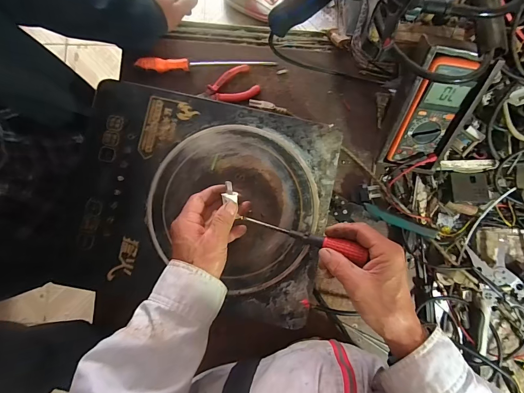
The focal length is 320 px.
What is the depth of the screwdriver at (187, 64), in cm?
56.4
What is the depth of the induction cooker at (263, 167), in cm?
50.3
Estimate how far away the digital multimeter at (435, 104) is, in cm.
48.1
